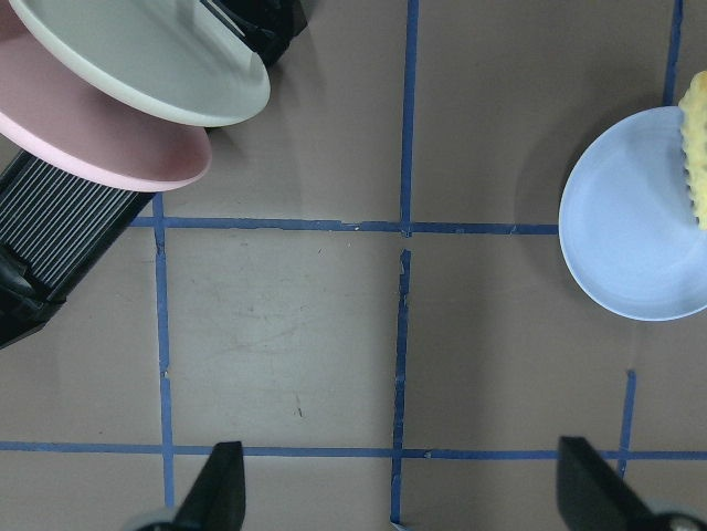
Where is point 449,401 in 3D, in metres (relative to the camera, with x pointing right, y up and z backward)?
(0.096, -0.139, -0.533)

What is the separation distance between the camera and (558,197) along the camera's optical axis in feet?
1.635

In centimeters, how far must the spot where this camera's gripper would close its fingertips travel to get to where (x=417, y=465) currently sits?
41.7

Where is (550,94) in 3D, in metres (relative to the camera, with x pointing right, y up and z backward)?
(0.183, 0.162, -0.481)

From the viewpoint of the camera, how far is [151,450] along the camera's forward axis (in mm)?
539

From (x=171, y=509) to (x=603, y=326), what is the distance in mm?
493

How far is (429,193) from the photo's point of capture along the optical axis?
496mm

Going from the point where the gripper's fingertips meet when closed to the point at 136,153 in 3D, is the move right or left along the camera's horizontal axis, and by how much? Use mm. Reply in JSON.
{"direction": "left", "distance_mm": 173}

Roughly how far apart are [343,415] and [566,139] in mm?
352

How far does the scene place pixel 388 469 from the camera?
54.5 cm

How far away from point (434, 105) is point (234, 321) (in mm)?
287

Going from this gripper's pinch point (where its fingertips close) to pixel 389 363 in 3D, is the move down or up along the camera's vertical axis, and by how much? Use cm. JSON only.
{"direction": "down", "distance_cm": 4.1}

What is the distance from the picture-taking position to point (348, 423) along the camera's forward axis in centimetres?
53.6

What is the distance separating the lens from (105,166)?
33.0 cm

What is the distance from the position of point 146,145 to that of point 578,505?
1.220ft

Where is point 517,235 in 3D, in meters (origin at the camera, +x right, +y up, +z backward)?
(0.158, 0.032, -0.504)

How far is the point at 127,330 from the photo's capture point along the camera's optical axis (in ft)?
1.692

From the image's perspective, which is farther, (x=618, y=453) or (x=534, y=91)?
(x=618, y=453)

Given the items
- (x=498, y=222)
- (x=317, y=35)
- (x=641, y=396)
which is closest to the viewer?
(x=317, y=35)

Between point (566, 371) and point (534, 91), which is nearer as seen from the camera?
point (534, 91)

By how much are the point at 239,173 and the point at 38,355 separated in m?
0.279

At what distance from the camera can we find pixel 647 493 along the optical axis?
55.3cm

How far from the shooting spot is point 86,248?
19.39 inches

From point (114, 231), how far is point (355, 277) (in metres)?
0.236

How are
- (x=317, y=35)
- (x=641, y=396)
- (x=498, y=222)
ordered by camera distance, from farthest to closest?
(x=641, y=396), (x=498, y=222), (x=317, y=35)

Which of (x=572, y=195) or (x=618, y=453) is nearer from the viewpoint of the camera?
(x=572, y=195)

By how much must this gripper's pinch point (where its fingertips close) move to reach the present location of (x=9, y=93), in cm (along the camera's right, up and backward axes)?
(-22.9, 16.6, -15.8)
